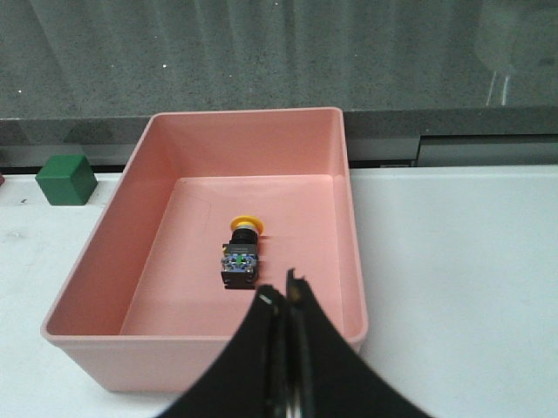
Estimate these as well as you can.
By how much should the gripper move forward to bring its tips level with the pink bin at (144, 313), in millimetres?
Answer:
approx. 269 mm
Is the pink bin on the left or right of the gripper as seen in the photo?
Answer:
left
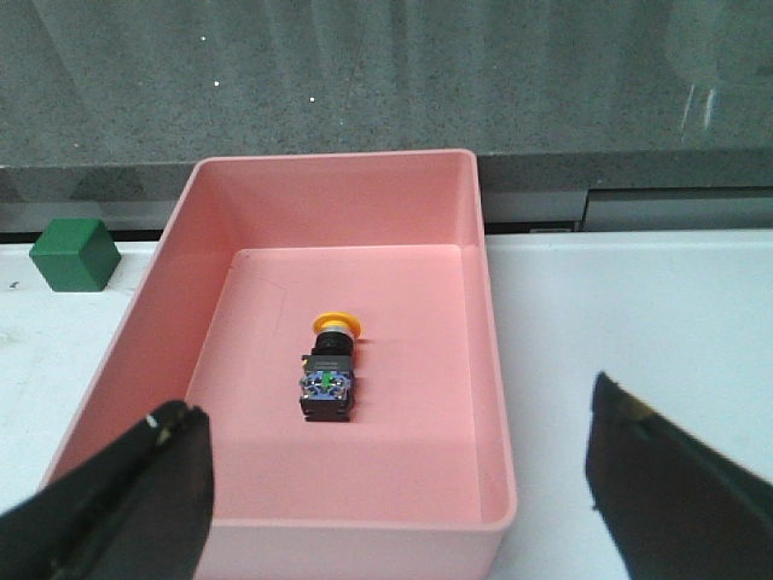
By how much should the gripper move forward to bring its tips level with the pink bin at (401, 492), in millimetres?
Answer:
approx. 216 mm
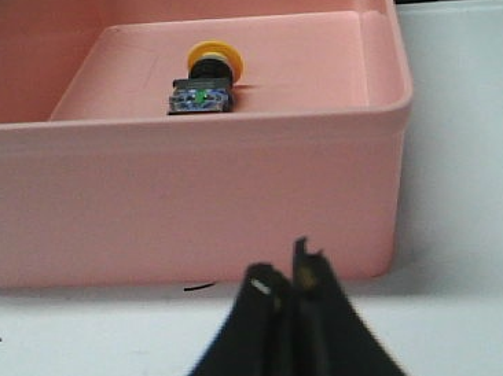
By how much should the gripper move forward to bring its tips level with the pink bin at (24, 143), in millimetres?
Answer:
approx. 156 mm
